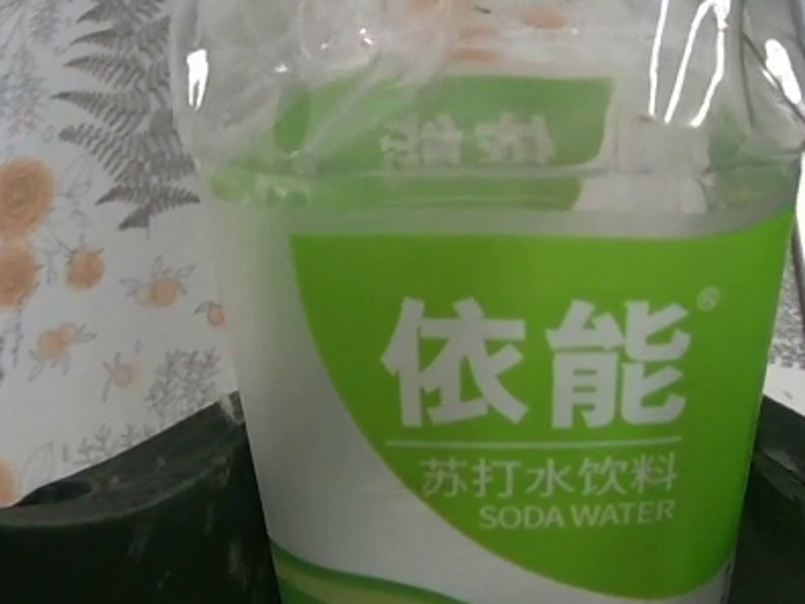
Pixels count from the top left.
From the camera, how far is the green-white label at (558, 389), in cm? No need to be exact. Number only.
7
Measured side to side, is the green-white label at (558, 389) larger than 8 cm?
Nope
